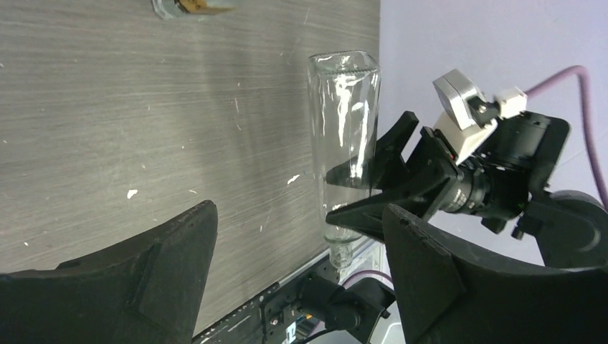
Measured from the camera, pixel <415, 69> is 62.0 centimeters away.
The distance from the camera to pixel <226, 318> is 40.5 centimeters.
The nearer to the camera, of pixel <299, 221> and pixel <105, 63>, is pixel <105, 63>.
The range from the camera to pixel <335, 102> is 24.8 centimeters.
